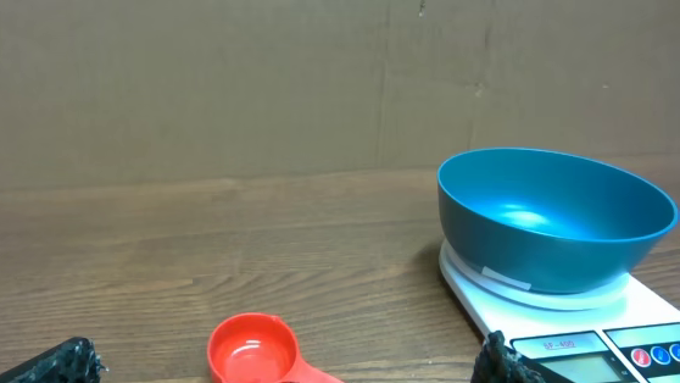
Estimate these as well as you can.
Moving sideways, through which edge could the red button near column 640, row 357 leave the frame after the shorter trip: left or right?
right
From the camera's view, does the red button near column 640, row 357 add to the count of things on the gripper's right side?
yes
